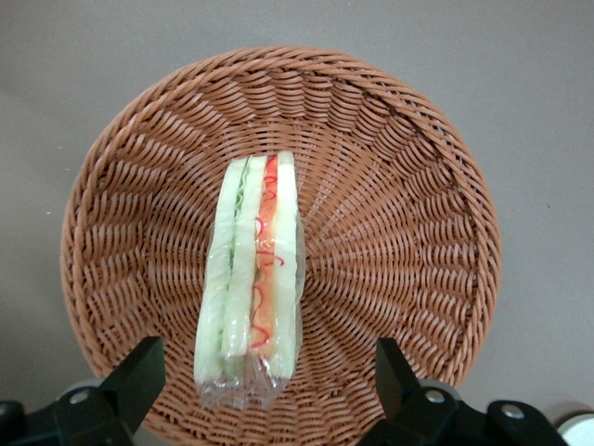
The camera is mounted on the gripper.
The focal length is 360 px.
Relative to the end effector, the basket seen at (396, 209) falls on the right.
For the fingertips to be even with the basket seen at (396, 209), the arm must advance 120 mm.
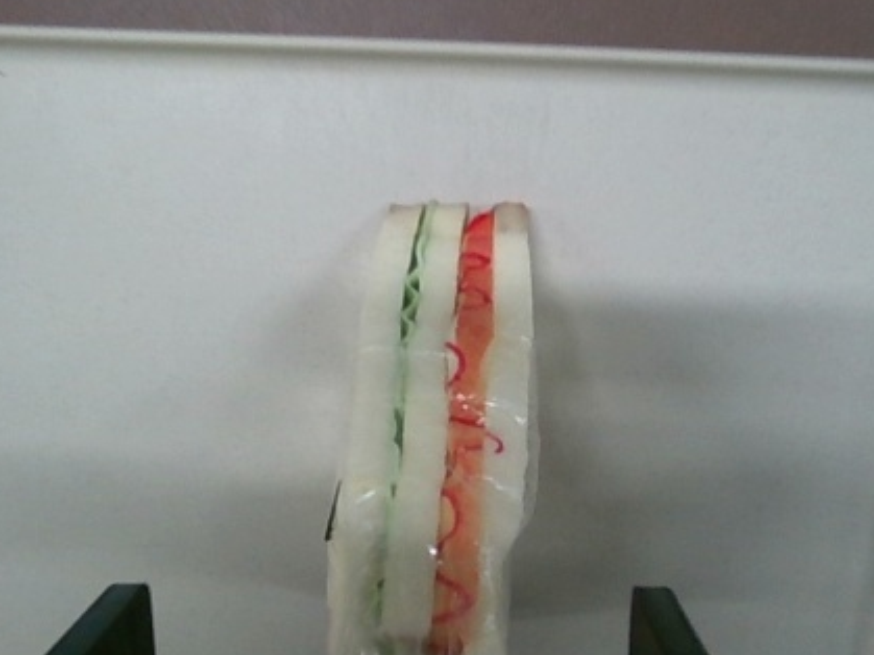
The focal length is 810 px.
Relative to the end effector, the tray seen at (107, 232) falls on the left.
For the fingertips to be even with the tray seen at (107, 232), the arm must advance 125 mm.
